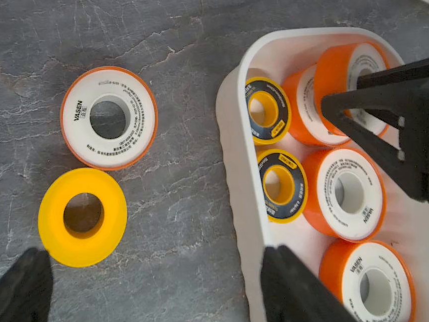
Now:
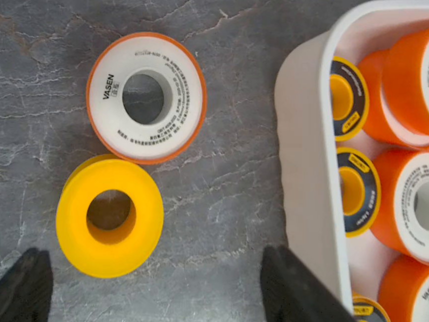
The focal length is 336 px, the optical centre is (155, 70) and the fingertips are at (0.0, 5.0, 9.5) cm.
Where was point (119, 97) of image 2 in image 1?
[87, 118]
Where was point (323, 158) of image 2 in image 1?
[246, 157]
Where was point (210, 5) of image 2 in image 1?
[160, 43]
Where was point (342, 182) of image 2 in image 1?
[275, 178]
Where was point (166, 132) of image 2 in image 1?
[127, 144]
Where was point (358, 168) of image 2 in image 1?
[287, 165]
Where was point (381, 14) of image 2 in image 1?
[289, 40]
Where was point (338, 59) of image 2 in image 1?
[262, 78]
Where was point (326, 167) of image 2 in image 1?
[249, 164]
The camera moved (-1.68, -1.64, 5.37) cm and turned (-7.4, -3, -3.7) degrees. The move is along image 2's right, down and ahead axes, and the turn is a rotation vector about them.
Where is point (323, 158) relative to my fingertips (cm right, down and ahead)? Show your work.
In image 1: (246, 157)
Lens distortion: small
Corrected for the turn = (246, 157) rotated by (7.4, 3, 3.7) degrees = (258, 119)
Shift in x = 258 − 323 = -65 px
Pixels from centre = 258 − 155 = 103 px
Depth = (focal length × move right − pixels from centre × move ahead) ÷ shift = (336 × (-1.68) − 103 × 5.37) ÷ (-65) = (-564.48 − 553.11) ÷ (-65) = -1117.59 ÷ (-65) = 17.2 cm
Right of the camera ≈ 8.6 cm
Down from the camera ≈ 4.2 cm
From the fingertips = (right, down, depth) − fingertips = (8.6, 4.2, 17.2) − (0.0, 5.0, 9.5) = (8.6, -0.8, 7.7) cm
Would closing now pinch that exact spot? no
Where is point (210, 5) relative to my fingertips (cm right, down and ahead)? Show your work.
In image 1: (160, 43)
Lens distortion: small
Corrected for the turn = (160, 43) rotated by (7.4, 3, 3.7) degrees = (181, -1)
Shift in x = 181 − 210 = -29 px
Pixels from centre = 181 − 155 = 26 px
Depth = (focal length × move right − pixels from centre × move ahead) ÷ shift = (336 × (-1.68) − 26 × 5.37) ÷ (-29) = (-564.48 − 139.62) ÷ (-29) = -704.1 ÷ (-29) = 24.3 cm
Right of the camera ≈ 4.0 cm
Down from the camera ≈ -4.5 cm
From the fingertips = (right, down, depth) − fingertips = (4.0, -4.5, 24.3) − (0.0, 5.0, 9.5) = (4.0, -9.5, 14.8) cm
Would closing now pinch that exact spot? no
